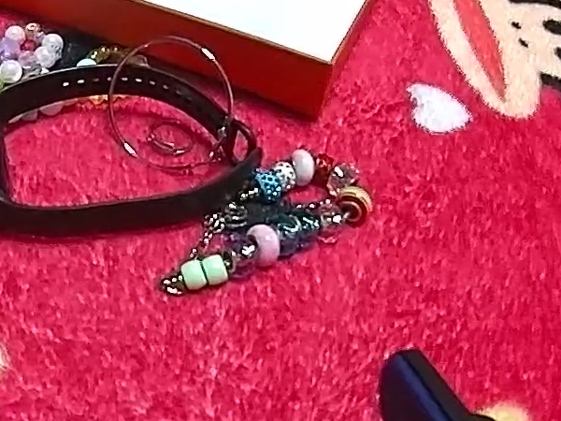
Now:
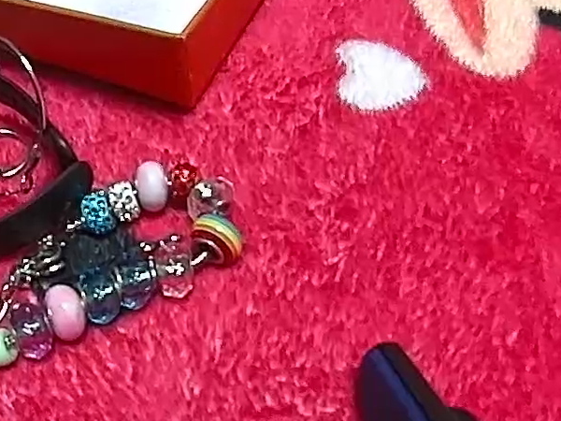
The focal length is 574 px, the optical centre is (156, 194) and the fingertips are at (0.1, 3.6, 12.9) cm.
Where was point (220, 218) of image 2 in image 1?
[357, 189]
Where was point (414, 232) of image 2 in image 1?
[473, 210]
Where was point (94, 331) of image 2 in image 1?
[279, 262]
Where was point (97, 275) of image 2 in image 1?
[283, 220]
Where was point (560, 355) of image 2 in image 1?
out of view
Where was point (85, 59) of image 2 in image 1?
[238, 72]
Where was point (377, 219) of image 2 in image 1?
[449, 201]
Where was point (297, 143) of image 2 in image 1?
[392, 148]
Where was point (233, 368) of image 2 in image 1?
[377, 287]
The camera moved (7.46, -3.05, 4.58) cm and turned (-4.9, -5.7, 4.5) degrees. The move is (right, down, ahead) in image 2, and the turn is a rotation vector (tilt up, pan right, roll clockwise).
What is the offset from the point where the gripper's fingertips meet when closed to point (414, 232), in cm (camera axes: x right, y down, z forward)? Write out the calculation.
In image 1: (473, 210)
Lens distortion: too large to triangulate
Depth ≈ 13.8 cm
Right of the camera ≈ 6.7 cm
Down from the camera ≈ 1.0 cm
From the fingertips = (right, down, depth) - fingertips = (6.7, 1.0, 13.8) - (0.1, 3.6, 12.9) = (6.6, -2.6, 0.9) cm
Would the fingertips close on that exact spot? no
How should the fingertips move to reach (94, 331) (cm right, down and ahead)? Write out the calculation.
In image 1: (279, 262)
Lens distortion: small
Corrected for the turn = (279, 262) rotated by (4.9, 5.7, -4.5) degrees = (342, 201)
Parallax in x = 342 - 94 = 248 px
Pixels from centre = 342 - 156 = 186 px
Depth = (focal length × move right - pixels from centre × move ahead) / parallax = (574 × 7.46 - 186 × 4.58) / 248 = (4282.04 - 851.88) / 248 = 3430.16 / 248 = 13.8 cm
Right of the camera = (x - centre x) × depth / focal length = (94 - 156) × 13.8 / 574 = -1.5 cm
Down from the camera = (y - centre y) × depth / focal length = (331 - 194) × 13.8 / 574 = 3.3 cm
From the fingertips = (right, down, depth) - fingertips = (-1.5, 3.3, 13.8) - (0.1, 3.6, 12.9) = (-1.6, -0.3, 0.9) cm
Would the fingertips close on that exact spot? maybe
